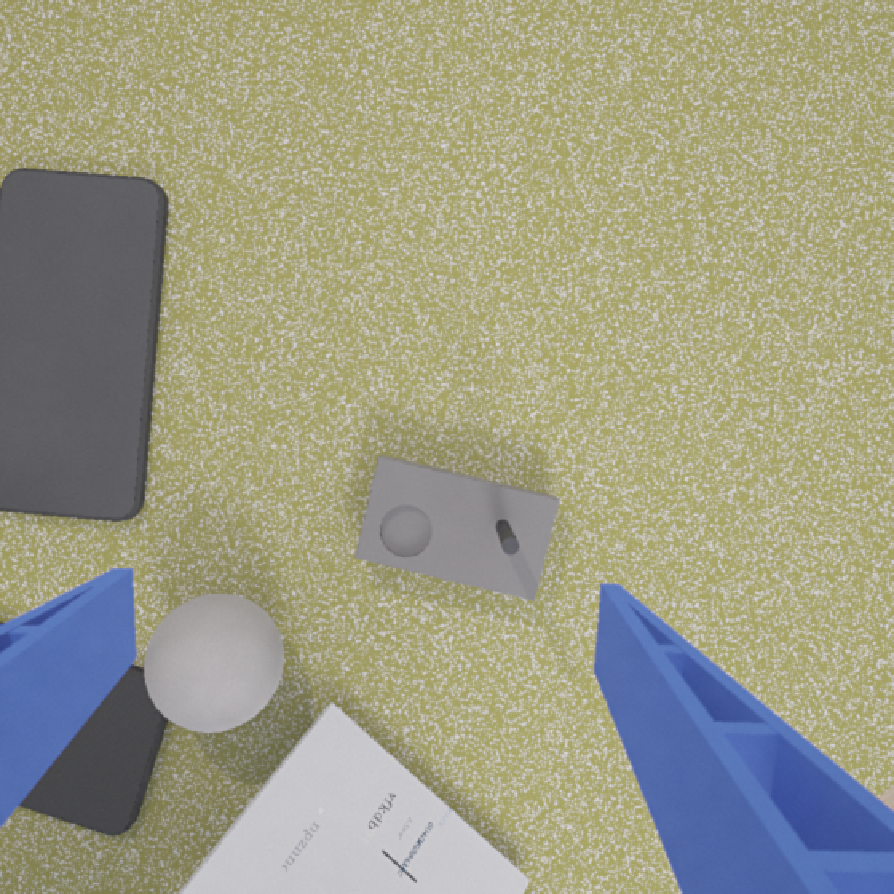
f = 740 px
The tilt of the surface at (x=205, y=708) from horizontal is 25 deg.
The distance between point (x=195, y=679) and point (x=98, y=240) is 19.9 centimeters.
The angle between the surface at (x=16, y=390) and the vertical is 90 deg.
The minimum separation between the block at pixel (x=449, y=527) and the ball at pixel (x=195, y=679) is 4.4 centimeters.
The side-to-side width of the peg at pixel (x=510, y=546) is 0.6 centimeters.
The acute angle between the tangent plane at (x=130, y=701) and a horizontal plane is 0 deg.
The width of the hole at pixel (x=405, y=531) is 2.3 centimeters.
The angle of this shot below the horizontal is 88 deg.
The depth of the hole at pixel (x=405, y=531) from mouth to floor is 0.4 centimeters.
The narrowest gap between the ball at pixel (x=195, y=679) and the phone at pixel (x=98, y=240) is 5.0 centimeters.
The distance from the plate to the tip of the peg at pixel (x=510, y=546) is 5.7 centimeters.
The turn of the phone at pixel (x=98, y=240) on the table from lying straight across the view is 85 deg.
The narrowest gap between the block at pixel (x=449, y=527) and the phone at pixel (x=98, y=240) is 10.3 centimeters.
